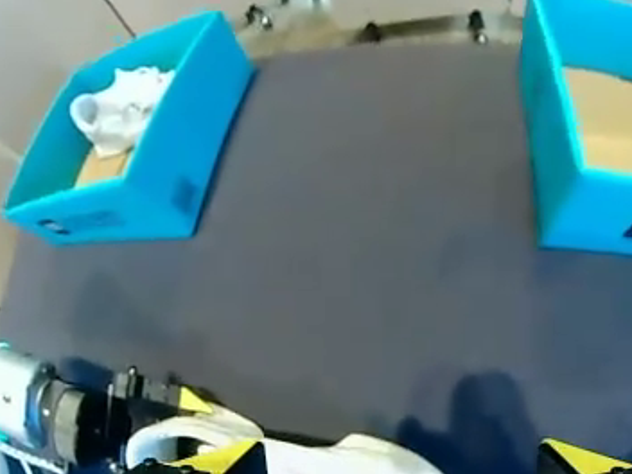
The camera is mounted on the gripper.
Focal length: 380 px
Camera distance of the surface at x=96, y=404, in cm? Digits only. 30
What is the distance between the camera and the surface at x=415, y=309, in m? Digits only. 0.35
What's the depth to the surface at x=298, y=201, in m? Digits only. 0.44
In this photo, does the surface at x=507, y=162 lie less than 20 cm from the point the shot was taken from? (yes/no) no
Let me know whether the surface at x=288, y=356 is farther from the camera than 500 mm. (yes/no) no
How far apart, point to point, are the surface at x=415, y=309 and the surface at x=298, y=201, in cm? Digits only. 19
